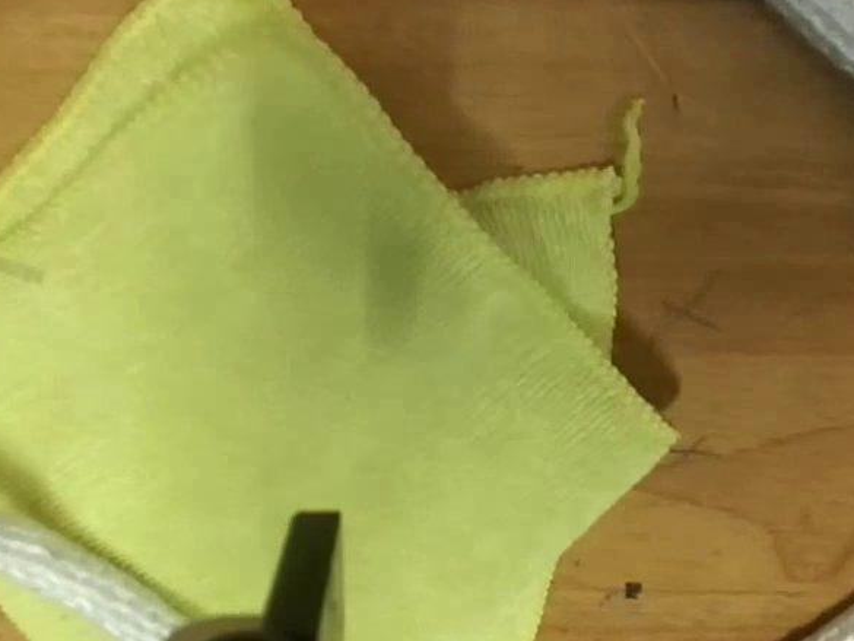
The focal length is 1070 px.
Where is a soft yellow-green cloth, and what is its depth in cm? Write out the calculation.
Position in the image: (222, 336)
Edge pixels: (0, 178), (584, 527)
Size in pixels = sqrt((584 - 0)**2 + (527 - 178)**2) = 680 px
Actual size ~ 14.3 cm
Depth = focal length * actual size / size in pixels = 1070 * 14.3 / 680 = 22.5 cm
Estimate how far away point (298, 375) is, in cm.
21.4
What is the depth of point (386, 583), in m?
0.243
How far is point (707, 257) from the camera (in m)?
0.222
